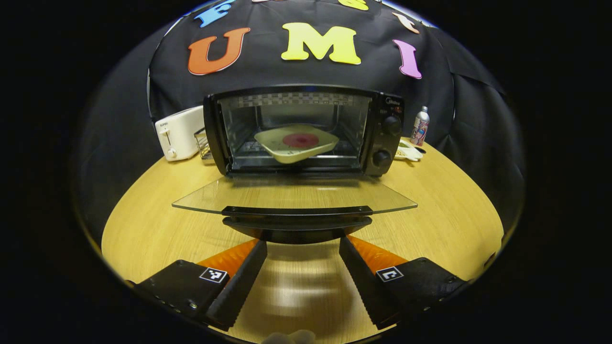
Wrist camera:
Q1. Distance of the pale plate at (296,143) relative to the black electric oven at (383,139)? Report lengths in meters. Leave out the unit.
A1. 0.15

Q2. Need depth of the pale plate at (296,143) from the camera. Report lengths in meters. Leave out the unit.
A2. 0.27

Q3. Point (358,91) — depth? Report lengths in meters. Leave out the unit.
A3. 0.17

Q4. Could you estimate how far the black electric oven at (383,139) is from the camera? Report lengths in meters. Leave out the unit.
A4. 0.21

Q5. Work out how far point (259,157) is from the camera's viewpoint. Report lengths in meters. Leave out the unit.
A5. 0.27

